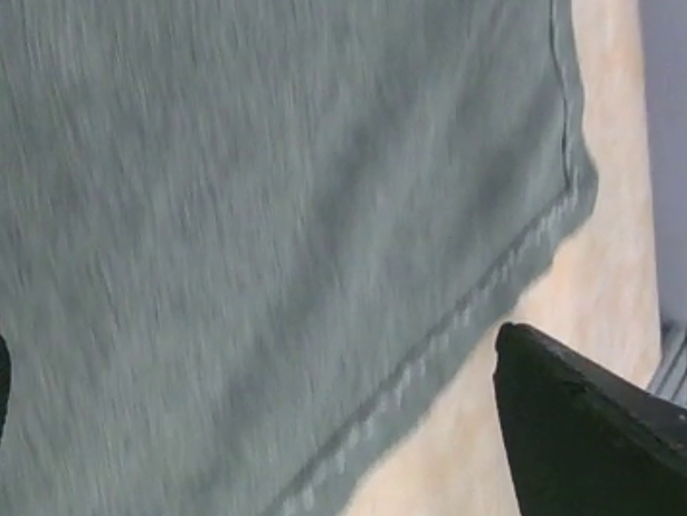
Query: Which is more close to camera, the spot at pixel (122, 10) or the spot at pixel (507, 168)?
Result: The spot at pixel (122, 10).
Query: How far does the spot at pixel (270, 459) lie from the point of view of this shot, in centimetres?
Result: Around 29.3 cm.
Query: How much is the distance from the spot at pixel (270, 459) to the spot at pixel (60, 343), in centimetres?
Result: Around 10.4 cm.
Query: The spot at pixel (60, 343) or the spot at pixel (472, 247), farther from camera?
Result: The spot at pixel (472, 247).
